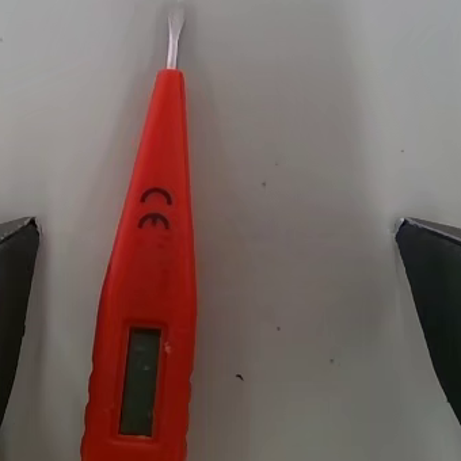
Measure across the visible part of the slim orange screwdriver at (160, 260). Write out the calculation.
Physical span ≈ 1.4 cm
Edges: (111, 256), (194, 264)
Apparent span = √((194 - 111)² + (264 - 256)²) = 83 px
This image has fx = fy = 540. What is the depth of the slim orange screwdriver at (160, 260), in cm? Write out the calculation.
Depth = focal length · physical span / apparent span = 540 · 1.4 / 83 = 9.1 cm
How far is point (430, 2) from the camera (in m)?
0.11
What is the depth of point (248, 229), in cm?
10.2
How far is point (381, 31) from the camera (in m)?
0.11
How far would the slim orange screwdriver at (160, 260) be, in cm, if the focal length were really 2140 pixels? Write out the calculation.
Depth = focal length · physical span / apparent span = 2140 · 1.4 / 83 = 36.1 cm
